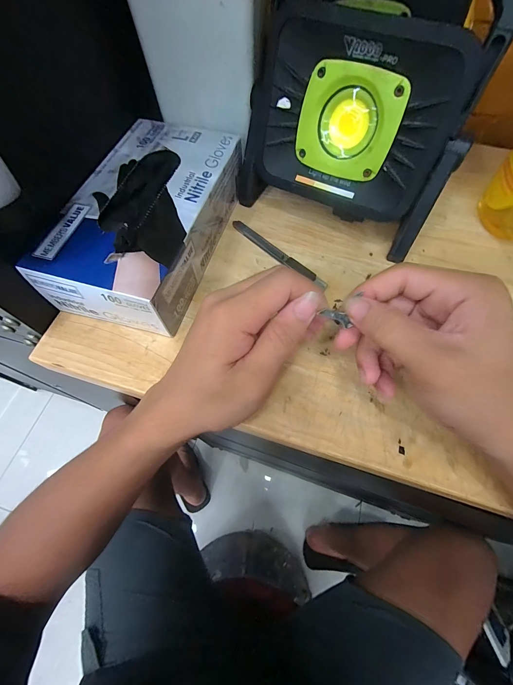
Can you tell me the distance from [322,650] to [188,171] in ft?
2.23

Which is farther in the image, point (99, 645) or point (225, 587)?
point (225, 587)

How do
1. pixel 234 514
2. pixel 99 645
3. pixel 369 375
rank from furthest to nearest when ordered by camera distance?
pixel 234 514
pixel 99 645
pixel 369 375

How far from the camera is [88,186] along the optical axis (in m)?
0.27

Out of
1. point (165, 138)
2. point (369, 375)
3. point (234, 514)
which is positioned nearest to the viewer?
point (369, 375)

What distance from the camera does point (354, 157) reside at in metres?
0.26

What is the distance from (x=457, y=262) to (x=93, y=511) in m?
0.41

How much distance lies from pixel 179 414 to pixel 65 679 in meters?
0.51

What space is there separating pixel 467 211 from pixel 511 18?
180 mm

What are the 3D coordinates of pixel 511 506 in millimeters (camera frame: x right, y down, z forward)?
(181, 116, 201)

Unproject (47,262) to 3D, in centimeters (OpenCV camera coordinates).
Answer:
(-16.9, -6.5, 22.9)

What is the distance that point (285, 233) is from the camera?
322mm

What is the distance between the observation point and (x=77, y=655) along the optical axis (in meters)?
0.40

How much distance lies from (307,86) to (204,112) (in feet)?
0.40

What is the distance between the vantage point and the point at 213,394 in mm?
169

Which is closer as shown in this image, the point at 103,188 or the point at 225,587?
the point at 103,188

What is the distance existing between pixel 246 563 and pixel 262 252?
87.6 centimetres

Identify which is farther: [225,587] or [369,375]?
[225,587]

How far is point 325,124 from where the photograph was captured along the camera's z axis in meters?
0.26

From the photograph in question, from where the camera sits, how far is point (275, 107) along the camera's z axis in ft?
0.85

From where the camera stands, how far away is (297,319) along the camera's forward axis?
175 millimetres

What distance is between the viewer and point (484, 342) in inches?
5.80

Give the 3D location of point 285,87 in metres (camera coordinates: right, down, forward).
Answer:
(0.026, -0.225, 0.250)
